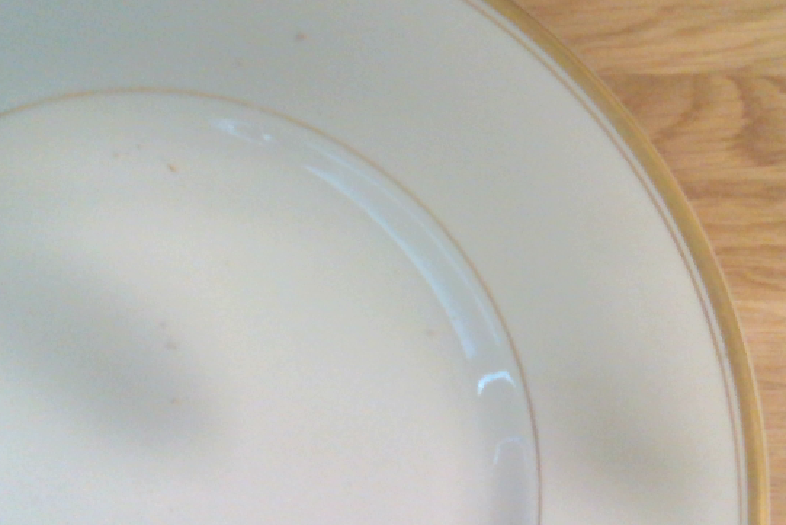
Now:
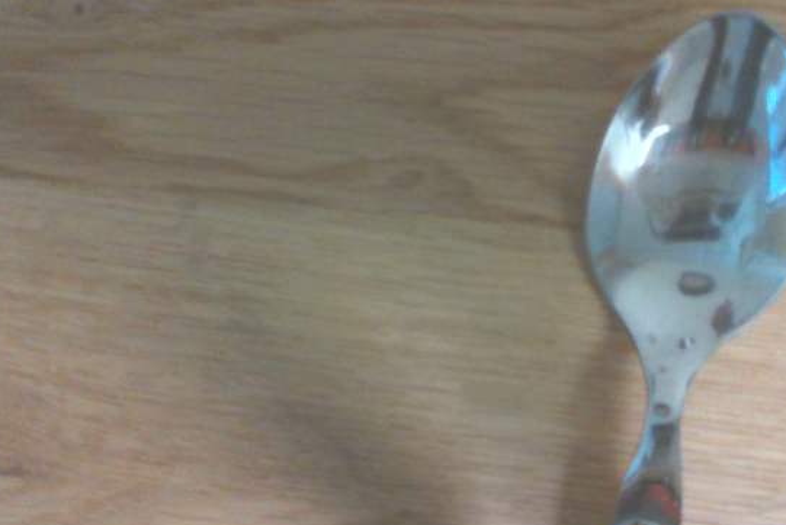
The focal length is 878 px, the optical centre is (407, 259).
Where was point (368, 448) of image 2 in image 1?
out of view
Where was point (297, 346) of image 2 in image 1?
out of view
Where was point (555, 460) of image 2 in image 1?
out of view
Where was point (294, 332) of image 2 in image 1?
out of view
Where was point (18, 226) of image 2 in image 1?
out of view
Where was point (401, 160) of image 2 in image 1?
out of view
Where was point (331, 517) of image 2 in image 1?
out of view
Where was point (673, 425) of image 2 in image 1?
out of view
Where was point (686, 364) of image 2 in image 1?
out of view
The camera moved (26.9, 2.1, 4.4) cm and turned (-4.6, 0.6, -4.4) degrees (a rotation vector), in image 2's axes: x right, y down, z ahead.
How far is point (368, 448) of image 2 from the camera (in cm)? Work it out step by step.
Match in image 1: out of view, so can't triangulate
Depth ≈ 15.1 cm
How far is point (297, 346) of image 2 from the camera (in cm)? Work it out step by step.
Match in image 1: out of view, so can't triangulate
Depth ≈ 15.0 cm
